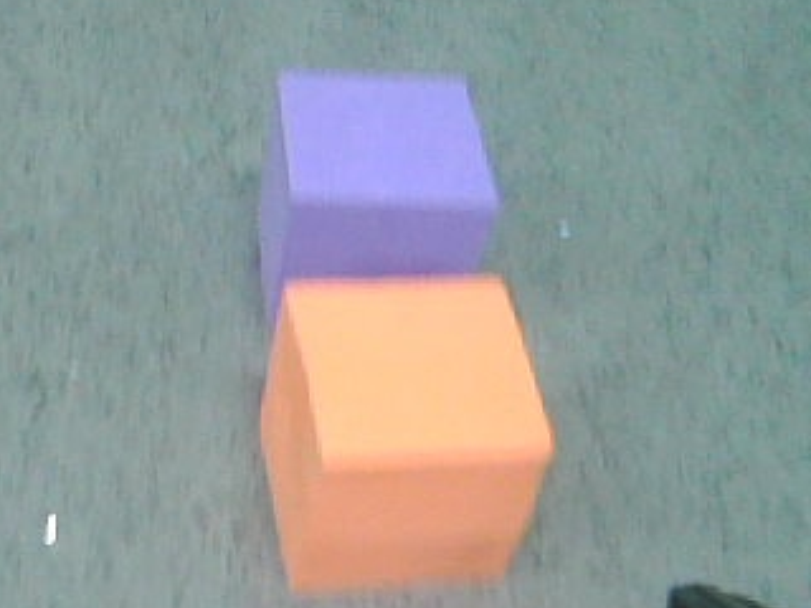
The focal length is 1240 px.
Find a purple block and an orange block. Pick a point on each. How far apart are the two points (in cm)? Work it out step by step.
Purple block: at (381, 186), depth: about 35.4 cm
Orange block: at (404, 416), depth: about 29.9 cm
Difference across the image: about 6.5 cm
Depth difference = 35.4 - 29.9 = 5.5 cm
Distance = sqrt(difference across the image^2 + depth difference^2) = sqrt(6.5^2 + 5.5^2) = 8.5 cm
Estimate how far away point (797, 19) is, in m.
0.541
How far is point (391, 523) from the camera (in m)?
0.312
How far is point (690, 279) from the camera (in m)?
0.429
